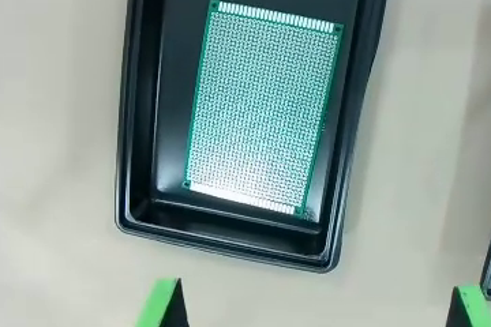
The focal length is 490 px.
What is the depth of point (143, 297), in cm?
33.6
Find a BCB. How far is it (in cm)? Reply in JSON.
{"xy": [262, 109], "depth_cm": 28.8}
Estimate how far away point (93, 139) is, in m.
0.307
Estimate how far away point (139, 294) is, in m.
0.336
